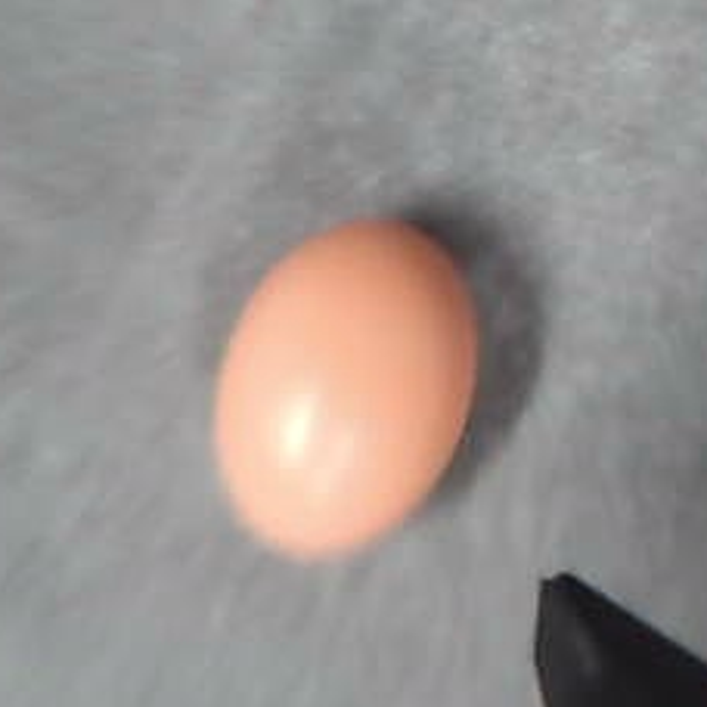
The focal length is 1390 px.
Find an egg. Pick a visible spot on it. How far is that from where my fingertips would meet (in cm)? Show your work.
Where the fingertips would meet: pixel (190, 626), depth ≈ 12.3 cm
Egg: pixel (342, 392), depth ≈ 23.0 cm
Ahead = object depth - fingertip depth = 23.0 - 12.3 = 10.7 cm
Right of the fingertips ≈ 2.6 cm
Down from the fingertips ≈ -1.3 cm
Straight-line distance = √(ahead² + right² + down²) = √(10.7² + 2.6² + (-1.3)²) = 11.1 cm
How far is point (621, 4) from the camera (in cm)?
26.6
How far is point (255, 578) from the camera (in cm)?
26.5
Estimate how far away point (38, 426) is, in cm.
28.7
